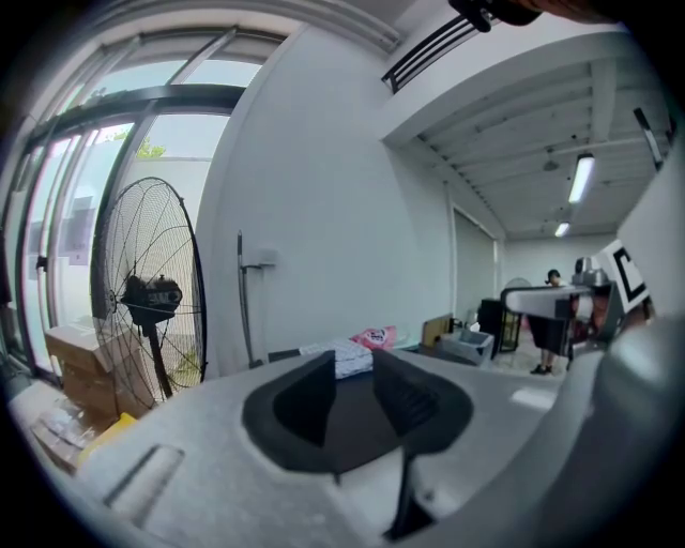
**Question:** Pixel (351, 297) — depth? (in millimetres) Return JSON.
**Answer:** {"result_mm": 1035}

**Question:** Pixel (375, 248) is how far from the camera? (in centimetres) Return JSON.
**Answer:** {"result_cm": 113.7}

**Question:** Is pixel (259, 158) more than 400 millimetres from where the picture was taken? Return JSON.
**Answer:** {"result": true}

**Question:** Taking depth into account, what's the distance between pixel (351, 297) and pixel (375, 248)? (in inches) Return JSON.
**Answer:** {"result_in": 15.1}

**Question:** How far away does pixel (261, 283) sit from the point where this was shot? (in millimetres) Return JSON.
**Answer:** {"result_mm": 766}

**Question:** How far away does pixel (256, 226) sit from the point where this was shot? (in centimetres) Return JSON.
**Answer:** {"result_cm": 74.9}

